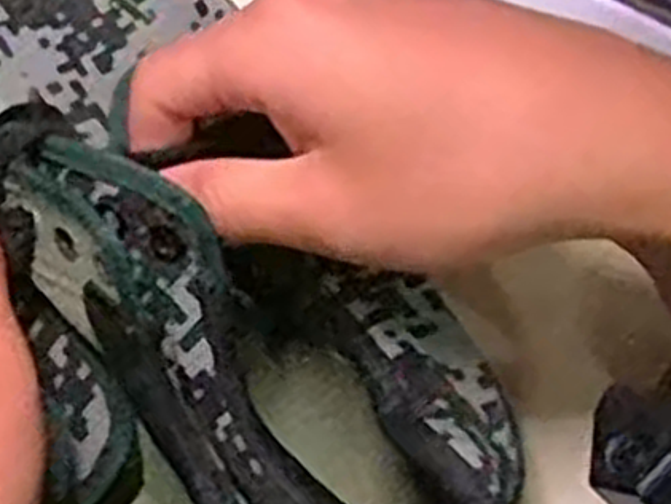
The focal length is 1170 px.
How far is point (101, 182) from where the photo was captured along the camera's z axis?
0.281m

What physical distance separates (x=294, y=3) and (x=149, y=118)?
50 mm

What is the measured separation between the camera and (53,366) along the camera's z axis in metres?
0.309

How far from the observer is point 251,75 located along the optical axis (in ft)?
0.869

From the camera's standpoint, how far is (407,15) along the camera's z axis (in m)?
0.263

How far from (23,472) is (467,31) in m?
0.137

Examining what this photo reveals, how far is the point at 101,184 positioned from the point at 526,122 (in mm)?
102

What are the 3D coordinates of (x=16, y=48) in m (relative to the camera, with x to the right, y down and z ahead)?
(-0.096, -0.061, 0.341)

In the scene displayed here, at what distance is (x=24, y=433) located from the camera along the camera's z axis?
0.247 meters

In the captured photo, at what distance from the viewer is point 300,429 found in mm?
331

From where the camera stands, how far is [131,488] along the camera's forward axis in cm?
31.0

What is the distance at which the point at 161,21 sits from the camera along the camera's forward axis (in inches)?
14.11

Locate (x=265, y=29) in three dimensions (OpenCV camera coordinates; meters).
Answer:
(-0.016, -0.051, 0.264)

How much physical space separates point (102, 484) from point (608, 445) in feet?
0.419

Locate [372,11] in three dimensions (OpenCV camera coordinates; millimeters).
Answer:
(8, -54, 263)

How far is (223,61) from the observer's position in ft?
0.882
